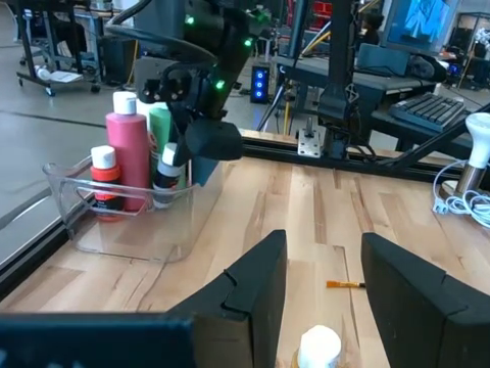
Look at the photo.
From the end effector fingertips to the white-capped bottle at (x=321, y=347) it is 136mm.
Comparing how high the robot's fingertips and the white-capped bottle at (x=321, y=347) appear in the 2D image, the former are higher.
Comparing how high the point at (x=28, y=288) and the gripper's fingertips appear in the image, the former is lower.
